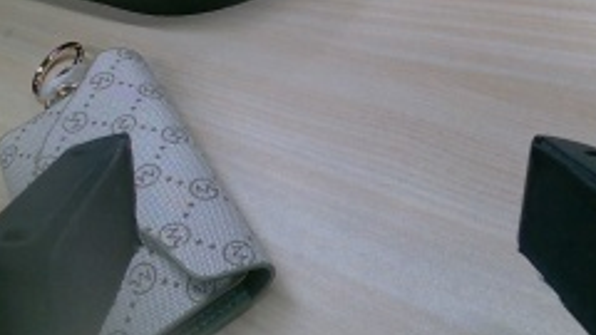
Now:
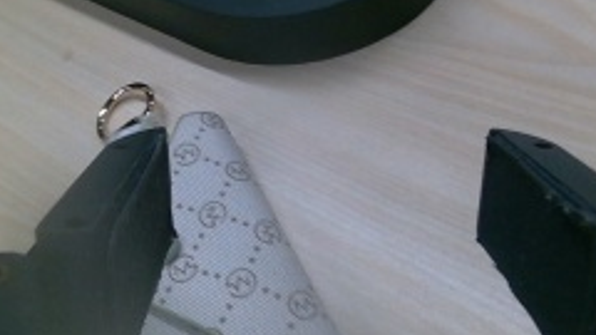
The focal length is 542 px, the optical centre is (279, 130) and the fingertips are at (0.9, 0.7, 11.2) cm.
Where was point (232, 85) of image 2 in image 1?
[155, 35]
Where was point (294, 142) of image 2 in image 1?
[212, 74]
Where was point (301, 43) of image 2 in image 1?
out of view
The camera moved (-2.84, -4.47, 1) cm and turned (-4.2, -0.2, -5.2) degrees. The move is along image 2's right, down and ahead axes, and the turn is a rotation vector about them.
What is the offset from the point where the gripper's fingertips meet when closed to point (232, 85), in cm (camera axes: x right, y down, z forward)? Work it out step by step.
Match in image 1: (155, 35)
Lens distortion: small
Corrected for the turn = (155, 35) rotated by (4.2, 0.2, 5.2) degrees = (166, -17)
Shift in y = -17 − 85 = -102 px
Pixels from centre = -17 − 130 = -147 px
Depth = (focal length × move down − pixels from centre × move ahead) / shift = (542 × (-4.47) − (-147) × 1) / (-102) = (-2422.74 − (-147)) / (-102) = -2275.74 / (-102) = 22.3 cm
Right of the camera = (x − centre x) × depth / focal length = (232 − 279) × 22.3 / 542 = -1.9 cm
Down from the camera = (y − centre y) × depth / focal length = (85 − 130) × 22.3 / 542 = -1.9 cm
From the fingertips = (right, down, depth) − fingertips = (-1.9, -1.9, 22.3) − (0.9, 0.7, 11.2) = (-2.8, -2.6, 11.1) cm
Between the fingers? no
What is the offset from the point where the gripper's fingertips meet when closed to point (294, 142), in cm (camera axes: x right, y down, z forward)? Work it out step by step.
Match in image 1: (212, 74)
Lens distortion: small
Corrected for the turn = (212, 74) rotated by (4.2, 0.2, 5.2) degrees = (220, 28)
Shift in y = 28 − 142 = -114 px
Pixels from centre = 28 − 130 = -102 px
Depth = (focal length × move down − pixels from centre × move ahead) / shift = (542 × (-4.47) − (-102) × 1) / (-114) = (-2422.74 − (-102)) / (-114) = -2320.74 / (-114) = 20.4 cm
Right of the camera = (x − centre x) × depth / focal length = (294 − 279) × 20.4 / 542 = 0.6 cm
Down from the camera = (y − centre y) × depth / focal length = (142 − 130) × 20.4 / 542 = 0.5 cm
From the fingertips = (right, down, depth) − fingertips = (0.6, 0.5, 20.4) − (0.9, 0.7, 11.2) = (-0.3, -0.2, 9.2) cm
Between the fingers? no
